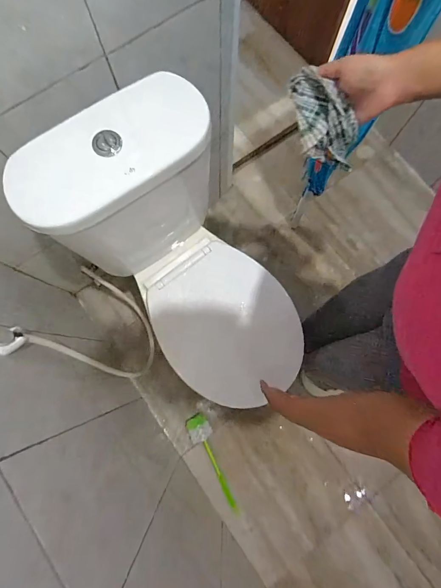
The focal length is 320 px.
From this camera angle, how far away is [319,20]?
1420mm

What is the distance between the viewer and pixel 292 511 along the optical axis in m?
1.19

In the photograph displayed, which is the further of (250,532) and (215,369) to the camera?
(250,532)

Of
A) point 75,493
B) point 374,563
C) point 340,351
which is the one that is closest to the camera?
point 75,493

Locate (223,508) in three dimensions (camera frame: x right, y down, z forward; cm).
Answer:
(1.2, 81.6, 122.6)

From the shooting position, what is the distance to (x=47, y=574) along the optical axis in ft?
1.29

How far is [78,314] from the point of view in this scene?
1221 millimetres

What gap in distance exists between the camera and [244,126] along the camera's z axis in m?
1.39

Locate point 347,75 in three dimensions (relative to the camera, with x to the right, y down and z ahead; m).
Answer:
(0.153, -0.263, 0.389)

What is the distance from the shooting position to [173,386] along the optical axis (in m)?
1.30

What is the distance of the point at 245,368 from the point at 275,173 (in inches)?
35.67

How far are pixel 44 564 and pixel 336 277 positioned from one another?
3.863 ft

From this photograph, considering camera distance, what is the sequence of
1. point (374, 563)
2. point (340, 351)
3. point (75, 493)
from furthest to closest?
1. point (374, 563)
2. point (340, 351)
3. point (75, 493)

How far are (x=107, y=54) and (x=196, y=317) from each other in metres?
0.56

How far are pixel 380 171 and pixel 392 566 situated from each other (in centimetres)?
151.4

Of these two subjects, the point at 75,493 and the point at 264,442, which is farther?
the point at 264,442

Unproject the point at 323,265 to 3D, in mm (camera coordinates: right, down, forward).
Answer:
(414, -113, 1294)

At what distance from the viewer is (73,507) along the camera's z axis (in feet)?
1.84

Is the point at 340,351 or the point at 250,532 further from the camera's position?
the point at 250,532

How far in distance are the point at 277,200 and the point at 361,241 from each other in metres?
0.39

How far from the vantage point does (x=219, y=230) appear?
131.4 centimetres

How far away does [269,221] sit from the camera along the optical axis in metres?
1.34

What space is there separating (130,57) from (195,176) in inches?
10.52
